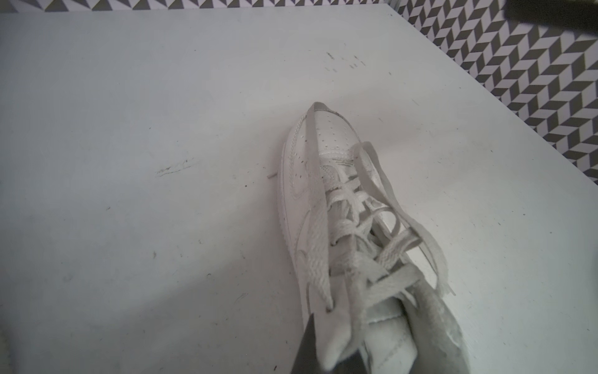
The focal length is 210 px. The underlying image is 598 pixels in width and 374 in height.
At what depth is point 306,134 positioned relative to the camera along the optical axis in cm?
18.5

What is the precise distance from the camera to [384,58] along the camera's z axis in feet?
1.384

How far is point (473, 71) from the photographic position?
518 mm

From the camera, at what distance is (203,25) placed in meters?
0.344

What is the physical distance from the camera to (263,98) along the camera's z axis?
287 millimetres

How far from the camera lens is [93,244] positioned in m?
0.164

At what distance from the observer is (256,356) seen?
0.154 m

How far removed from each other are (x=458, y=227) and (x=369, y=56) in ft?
1.115

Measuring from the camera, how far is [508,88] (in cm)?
47.6

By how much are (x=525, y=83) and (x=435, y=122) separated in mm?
294

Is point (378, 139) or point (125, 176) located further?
point (378, 139)

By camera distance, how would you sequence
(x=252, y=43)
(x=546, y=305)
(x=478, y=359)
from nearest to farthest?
(x=478, y=359) → (x=546, y=305) → (x=252, y=43)

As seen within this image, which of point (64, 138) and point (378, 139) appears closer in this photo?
point (64, 138)

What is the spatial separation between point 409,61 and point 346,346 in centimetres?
52.5

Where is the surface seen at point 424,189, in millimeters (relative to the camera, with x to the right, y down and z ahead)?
(146, -9, 272)

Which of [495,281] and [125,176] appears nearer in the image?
[125,176]

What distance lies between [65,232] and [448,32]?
31.13 inches

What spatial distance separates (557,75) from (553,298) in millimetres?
433

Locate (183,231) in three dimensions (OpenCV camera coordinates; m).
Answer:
(-0.113, 0.029, 0.183)

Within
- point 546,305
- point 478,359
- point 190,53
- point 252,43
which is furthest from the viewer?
point 252,43

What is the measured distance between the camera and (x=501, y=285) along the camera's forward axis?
231 millimetres

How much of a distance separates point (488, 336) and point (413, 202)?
0.459ft

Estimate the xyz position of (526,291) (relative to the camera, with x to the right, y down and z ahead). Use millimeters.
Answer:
(240, 99, 234)
